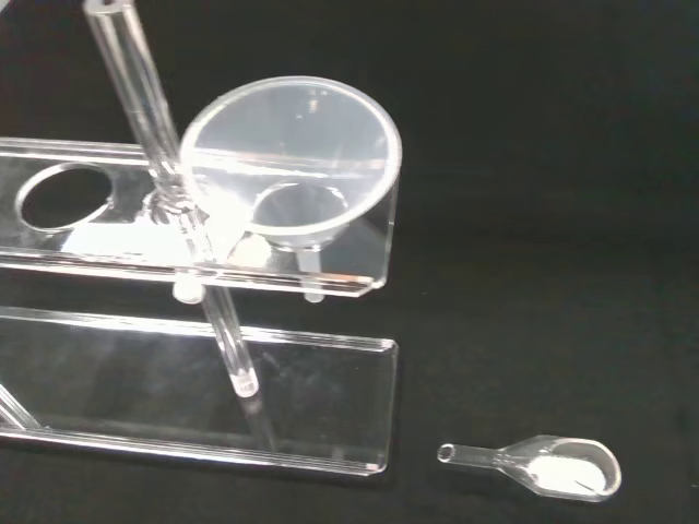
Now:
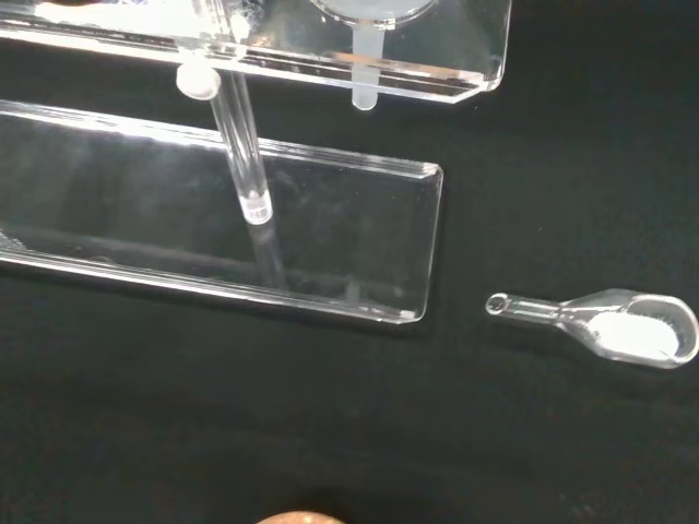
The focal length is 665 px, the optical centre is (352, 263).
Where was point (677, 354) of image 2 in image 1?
[604, 489]
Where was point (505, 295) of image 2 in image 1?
[451, 445]
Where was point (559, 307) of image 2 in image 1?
[498, 453]
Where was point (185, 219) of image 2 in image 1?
[187, 397]
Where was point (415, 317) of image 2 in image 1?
[379, 468]
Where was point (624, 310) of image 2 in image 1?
[553, 454]
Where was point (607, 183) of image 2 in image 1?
[534, 347]
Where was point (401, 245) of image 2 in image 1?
[366, 407]
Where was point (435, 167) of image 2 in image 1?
[391, 342]
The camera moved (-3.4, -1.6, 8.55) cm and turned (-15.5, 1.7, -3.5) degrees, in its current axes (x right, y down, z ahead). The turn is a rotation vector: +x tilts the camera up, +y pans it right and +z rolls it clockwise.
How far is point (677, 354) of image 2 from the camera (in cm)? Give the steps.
In image 1: (604, 489)
Lens distortion: small
With the camera's turn undone = (604, 489) rotated by (15.5, -1.7, 3.5) degrees = (561, 313)
Parallax in x = 561 − 677 = -116 px
Pixels from centre = 561 − 352 = 209 px
Depth = (focal length × move right − pixels from centre × move ahead) ÷ parallax = (665 × (-3.4) − 209 × 8.55) ÷ (-116) = (-2261 − 1786.95) ÷ (-116) = -4047.95 ÷ (-116) = 34.9 cm
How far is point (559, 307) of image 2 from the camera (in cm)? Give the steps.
In image 1: (498, 453)
Lens distortion: small
With the camera's turn undone = (498, 453) rotated by (15.5, -1.7, 3.5) degrees = (466, 275)
Parallax in x = 466 − 559 = -93 px
Pixels from centre = 466 − 352 = 114 px
Depth = (focal length × move right − pixels from centre × move ahead) ÷ parallax = (665 × (-3.4) − 114 × 8.55) ÷ (-93) = (-2261 − 974.7) ÷ (-93) = -3235.7 ÷ (-93) = 34.8 cm
